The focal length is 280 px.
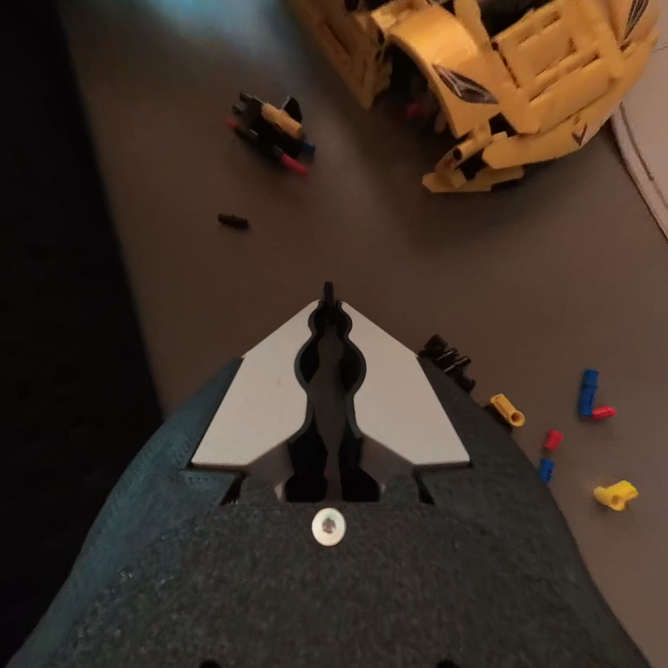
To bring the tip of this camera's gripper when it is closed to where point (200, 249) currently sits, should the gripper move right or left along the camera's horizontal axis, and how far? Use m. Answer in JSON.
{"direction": "left", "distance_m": 0.075}

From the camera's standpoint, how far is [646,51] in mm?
133

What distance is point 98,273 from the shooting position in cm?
14.6

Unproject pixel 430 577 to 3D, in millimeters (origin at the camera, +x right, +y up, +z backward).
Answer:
(15, -38, -44)

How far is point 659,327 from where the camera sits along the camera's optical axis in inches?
5.96

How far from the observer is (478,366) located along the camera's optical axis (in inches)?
5.93

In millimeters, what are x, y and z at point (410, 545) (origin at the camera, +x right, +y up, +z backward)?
(13, -36, -47)

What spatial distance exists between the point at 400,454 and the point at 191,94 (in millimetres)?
229

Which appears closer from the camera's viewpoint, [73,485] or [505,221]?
[73,485]

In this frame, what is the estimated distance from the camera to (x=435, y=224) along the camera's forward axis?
0.526ft

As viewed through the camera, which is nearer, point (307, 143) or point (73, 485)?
point (73, 485)

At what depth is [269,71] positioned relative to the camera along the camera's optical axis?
0.172 m

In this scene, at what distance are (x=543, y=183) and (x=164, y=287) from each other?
0.739ft

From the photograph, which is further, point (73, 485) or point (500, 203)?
point (500, 203)

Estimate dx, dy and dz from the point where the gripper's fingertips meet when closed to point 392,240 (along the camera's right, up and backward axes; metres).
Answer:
(0.034, 0.038, -0.007)

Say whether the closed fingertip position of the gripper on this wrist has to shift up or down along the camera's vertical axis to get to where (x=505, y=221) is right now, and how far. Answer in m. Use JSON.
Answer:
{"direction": "up", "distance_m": 0.049}

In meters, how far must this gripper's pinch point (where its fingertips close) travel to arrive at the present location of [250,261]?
0.054

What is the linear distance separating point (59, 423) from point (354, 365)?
14.1 centimetres

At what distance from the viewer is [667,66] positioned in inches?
6.37

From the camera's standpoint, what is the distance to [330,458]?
14.6cm

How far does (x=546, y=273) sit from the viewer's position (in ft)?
0.512

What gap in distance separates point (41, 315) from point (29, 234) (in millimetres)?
43

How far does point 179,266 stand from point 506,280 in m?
0.184

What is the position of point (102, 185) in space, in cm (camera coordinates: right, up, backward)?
(-13.6, 8.7, -16.5)

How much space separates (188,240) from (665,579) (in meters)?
0.300
